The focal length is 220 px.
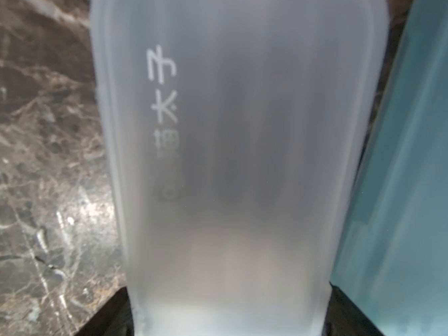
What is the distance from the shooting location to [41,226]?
96 mm

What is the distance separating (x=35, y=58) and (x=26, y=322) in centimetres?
12.3

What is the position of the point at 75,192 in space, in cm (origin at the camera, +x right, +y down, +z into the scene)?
(-6.0, 0.9, 9.1)

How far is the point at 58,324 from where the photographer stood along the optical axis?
4.60 inches

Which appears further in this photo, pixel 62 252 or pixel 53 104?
pixel 62 252

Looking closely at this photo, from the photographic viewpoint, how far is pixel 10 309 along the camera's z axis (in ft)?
0.371

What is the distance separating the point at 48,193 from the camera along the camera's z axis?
0.298 feet

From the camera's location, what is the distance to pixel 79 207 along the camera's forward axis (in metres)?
0.093

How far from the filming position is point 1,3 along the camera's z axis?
0.069 m

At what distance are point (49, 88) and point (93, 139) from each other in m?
0.021

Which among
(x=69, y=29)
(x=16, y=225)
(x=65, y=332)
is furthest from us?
(x=65, y=332)

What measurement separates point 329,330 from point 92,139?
110 mm

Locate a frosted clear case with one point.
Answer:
[238, 135]

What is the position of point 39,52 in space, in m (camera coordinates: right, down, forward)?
(-0.060, -0.035, 0.074)

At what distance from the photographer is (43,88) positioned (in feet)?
0.253

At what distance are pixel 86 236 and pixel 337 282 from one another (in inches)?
4.46

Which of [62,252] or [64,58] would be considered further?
[62,252]

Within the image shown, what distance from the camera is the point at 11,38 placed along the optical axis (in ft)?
0.236
